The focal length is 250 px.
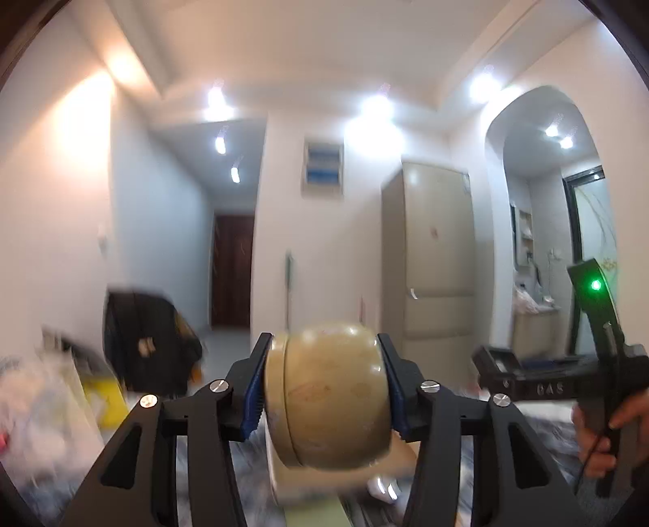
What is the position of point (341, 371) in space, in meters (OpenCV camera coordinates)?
(0.006, 0.034, 0.082)

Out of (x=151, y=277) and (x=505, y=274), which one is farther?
(x=151, y=277)

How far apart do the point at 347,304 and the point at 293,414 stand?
172.6 cm

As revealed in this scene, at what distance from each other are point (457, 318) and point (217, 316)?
154.54 inches

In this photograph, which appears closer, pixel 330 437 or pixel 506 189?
pixel 330 437

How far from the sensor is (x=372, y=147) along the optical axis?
6.115 feet

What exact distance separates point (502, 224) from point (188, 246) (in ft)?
12.048

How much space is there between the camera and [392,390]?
0.272 ft

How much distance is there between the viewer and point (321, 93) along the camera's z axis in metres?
1.603

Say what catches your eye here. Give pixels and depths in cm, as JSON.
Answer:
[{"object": "rounded tan container", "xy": [331, 391], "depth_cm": 7.9}, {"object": "tall beige fridge", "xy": [432, 260], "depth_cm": 135.8}, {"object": "chair", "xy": [144, 337], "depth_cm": 111.5}, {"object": "dark door", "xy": [232, 270], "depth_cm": 419.9}]

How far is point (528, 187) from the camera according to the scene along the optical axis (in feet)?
6.835

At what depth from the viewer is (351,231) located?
1.817 metres

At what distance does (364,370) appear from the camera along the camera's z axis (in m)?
0.084

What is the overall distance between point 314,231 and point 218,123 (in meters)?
1.385

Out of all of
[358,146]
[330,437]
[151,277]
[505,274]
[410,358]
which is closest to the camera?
[330,437]

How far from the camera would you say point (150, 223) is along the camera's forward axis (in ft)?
6.876

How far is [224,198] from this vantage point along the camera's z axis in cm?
417.5

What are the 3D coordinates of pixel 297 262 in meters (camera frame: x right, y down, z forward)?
(-0.187, -0.078, 1.765)
